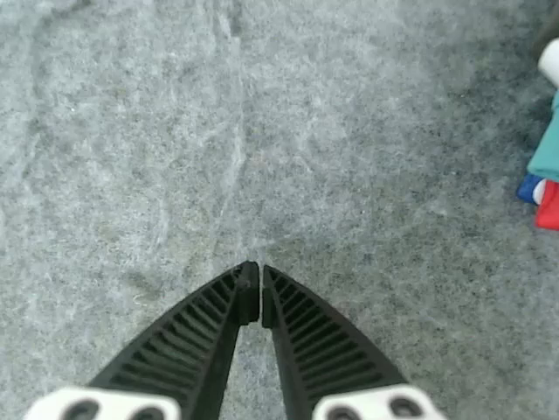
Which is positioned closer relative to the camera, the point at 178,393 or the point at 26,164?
the point at 178,393

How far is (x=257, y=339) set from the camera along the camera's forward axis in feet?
0.447

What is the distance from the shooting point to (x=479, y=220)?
0.136 metres

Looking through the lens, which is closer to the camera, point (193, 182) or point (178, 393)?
point (178, 393)

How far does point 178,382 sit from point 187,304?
1.08 inches

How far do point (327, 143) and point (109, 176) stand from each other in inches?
3.12

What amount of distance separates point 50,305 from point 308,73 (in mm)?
124

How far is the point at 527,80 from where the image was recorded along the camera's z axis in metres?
0.140

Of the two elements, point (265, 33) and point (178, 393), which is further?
point (265, 33)

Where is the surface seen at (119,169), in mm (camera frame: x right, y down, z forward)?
(-61, -15, 143)

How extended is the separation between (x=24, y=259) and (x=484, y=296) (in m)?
0.162

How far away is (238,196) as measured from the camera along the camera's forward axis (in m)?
0.141

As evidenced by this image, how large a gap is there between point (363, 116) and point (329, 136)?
0.046 ft

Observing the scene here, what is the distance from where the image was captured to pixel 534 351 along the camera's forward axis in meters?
0.132

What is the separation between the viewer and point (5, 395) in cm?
13.8

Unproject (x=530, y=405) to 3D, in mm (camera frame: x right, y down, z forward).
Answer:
(81, 65, 131)

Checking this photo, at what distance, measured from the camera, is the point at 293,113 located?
0.467 feet

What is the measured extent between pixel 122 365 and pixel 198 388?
0.060 ft

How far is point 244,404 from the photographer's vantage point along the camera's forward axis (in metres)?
0.135

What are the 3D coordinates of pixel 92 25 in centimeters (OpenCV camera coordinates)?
(-7.3, -6.9, 14.8)

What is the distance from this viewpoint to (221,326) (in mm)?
101
